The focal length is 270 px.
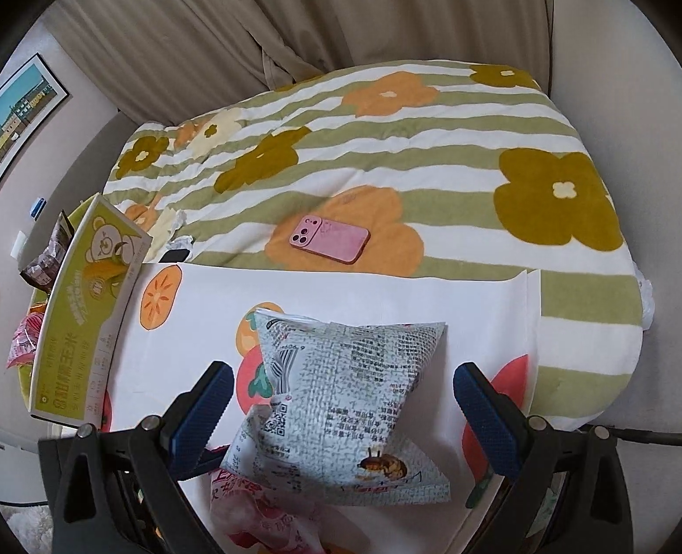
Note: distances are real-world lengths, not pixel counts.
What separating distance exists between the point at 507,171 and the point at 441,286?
363 mm

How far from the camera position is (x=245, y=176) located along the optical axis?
0.605m

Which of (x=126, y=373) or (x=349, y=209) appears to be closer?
(x=126, y=373)

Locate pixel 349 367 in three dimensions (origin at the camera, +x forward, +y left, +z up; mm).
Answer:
(97, -3, -34)

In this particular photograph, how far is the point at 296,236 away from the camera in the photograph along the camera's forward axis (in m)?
0.473

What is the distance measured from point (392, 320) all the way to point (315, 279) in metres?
0.065

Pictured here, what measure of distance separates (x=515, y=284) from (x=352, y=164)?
43.4cm

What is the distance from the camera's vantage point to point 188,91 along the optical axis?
0.964 meters

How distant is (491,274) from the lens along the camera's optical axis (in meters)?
0.318

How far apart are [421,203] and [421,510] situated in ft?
1.310

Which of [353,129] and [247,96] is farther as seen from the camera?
[247,96]

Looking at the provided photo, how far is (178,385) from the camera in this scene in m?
0.190

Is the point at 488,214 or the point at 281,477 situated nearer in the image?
the point at 281,477

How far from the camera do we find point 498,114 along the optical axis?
44.7 centimetres

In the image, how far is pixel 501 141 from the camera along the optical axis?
40.9 centimetres

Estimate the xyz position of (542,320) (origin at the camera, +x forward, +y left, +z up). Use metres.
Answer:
(0.267, -0.255, -0.052)

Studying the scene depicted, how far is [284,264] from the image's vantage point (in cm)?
45.1
